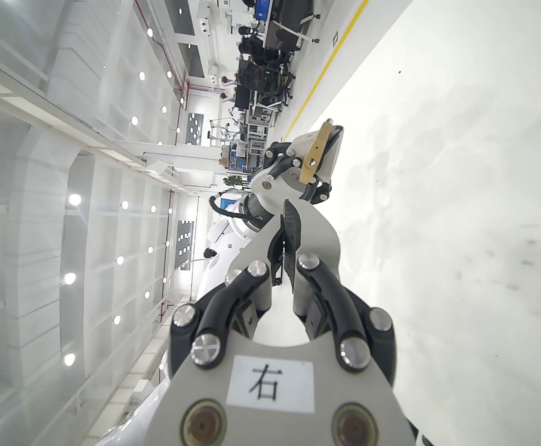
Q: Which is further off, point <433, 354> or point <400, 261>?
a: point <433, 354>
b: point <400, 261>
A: b: point <400, 261>
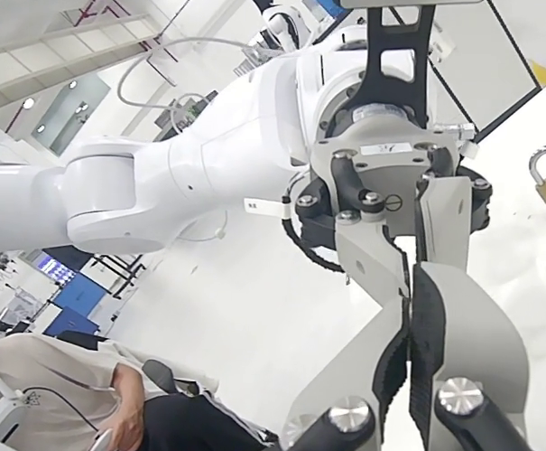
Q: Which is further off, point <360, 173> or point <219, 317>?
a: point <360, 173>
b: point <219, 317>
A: b: point <219, 317>
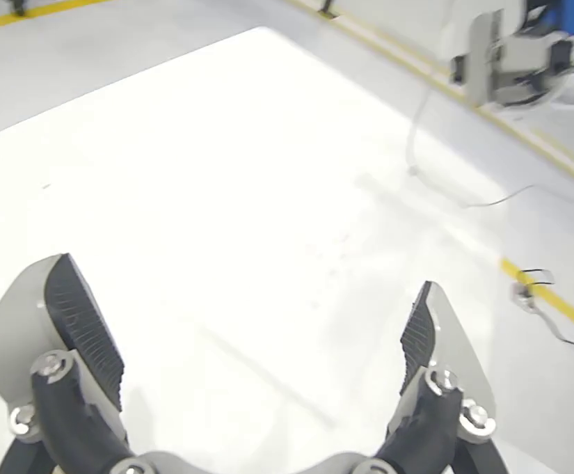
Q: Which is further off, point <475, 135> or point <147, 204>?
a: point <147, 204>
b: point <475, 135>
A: b: point <475, 135>
